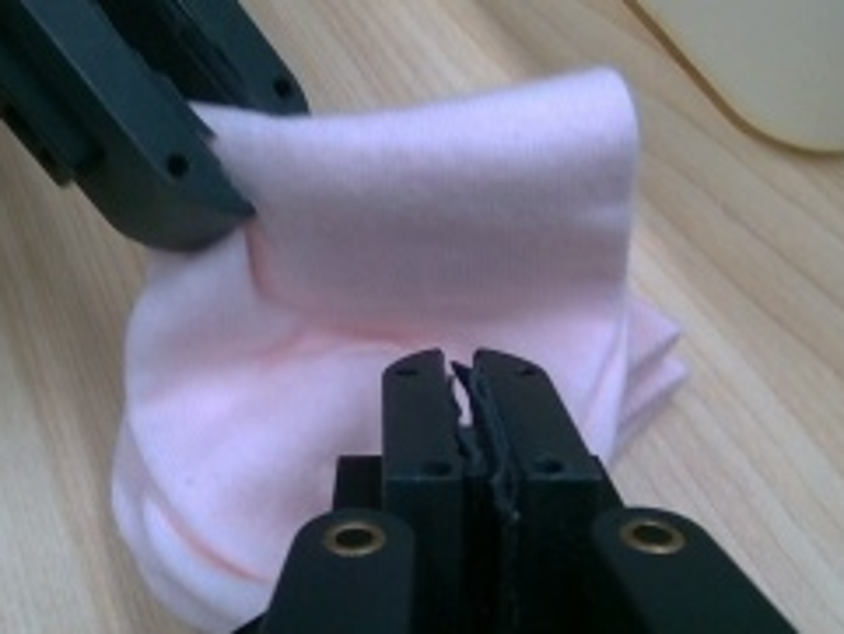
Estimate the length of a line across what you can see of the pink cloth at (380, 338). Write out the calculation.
True size ≈ 6.8 cm
Edges: (127, 387), (629, 291)
Size in pixels = √((629 - 127)² + (387 - 291)²) = 511 px
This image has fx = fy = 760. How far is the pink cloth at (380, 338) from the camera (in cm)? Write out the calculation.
Depth = focal length × true size / size in pixels = 760 × 6.8 / 511 = 10.1 cm
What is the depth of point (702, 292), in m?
0.16
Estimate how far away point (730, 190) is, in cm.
17.6
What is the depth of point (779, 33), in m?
0.17
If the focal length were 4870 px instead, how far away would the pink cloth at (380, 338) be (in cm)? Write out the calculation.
Depth = focal length × true size / size in pixels = 4870 × 6.8 / 511 = 64.8 cm
